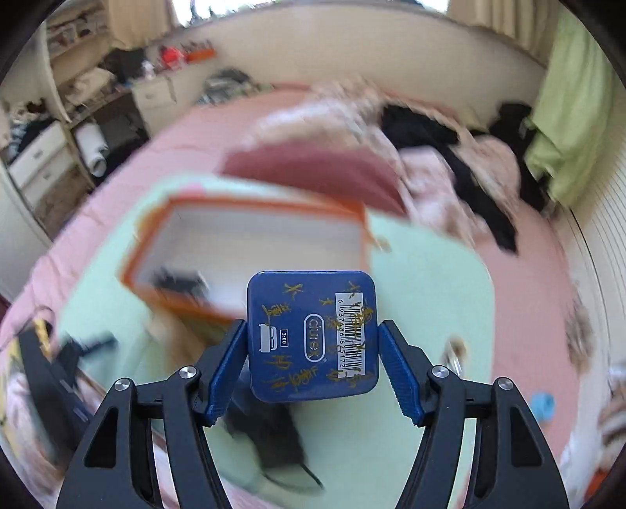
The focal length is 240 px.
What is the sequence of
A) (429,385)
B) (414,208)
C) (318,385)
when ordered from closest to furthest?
(429,385) → (318,385) → (414,208)

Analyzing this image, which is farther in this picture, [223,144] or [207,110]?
[207,110]

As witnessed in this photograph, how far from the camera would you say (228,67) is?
3.382 ft

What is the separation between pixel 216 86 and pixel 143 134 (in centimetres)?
60.1

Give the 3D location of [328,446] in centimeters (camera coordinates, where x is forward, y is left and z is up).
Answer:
(16.3, -1.4, -15.7)

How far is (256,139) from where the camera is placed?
1.586 ft

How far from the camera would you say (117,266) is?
10.44 inches

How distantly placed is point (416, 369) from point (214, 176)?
40.3cm

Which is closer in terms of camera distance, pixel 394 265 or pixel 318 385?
pixel 318 385

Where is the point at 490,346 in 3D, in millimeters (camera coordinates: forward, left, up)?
(205, -201, -93)

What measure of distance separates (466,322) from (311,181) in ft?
0.945

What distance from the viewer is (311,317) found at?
105 millimetres

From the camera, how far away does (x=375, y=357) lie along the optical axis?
10.4cm

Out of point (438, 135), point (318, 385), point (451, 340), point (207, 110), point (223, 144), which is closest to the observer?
point (318, 385)

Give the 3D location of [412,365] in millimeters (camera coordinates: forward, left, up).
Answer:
(77, -36, -37)

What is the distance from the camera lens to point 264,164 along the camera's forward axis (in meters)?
0.373

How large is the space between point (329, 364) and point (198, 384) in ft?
0.186

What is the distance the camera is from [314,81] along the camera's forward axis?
3.355 feet

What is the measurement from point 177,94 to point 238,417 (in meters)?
1.433

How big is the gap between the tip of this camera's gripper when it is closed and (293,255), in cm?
14.3

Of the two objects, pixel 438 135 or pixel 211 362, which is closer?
pixel 211 362

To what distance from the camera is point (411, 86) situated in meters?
0.869

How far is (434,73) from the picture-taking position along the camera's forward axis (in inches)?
30.03

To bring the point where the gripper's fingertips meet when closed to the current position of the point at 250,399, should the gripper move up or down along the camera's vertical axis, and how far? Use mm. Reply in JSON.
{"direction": "down", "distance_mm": 84}

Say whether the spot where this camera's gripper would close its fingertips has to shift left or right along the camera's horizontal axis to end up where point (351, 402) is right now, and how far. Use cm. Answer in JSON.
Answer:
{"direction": "right", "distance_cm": 3.3}

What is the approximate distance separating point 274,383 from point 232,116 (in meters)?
1.152

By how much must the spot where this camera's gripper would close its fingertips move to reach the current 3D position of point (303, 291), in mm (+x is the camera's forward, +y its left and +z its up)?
(-21, 5, 24)
